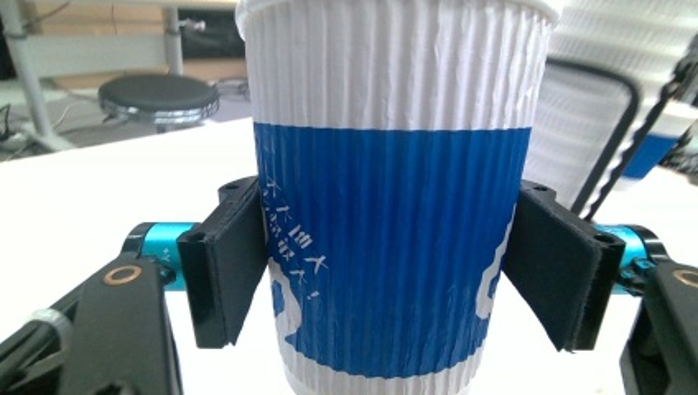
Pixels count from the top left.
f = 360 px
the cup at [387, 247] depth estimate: 0.071 m.
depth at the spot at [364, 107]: 0.063 m.
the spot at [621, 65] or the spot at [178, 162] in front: The spot at [621, 65].
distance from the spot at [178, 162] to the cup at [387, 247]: 0.269 m.
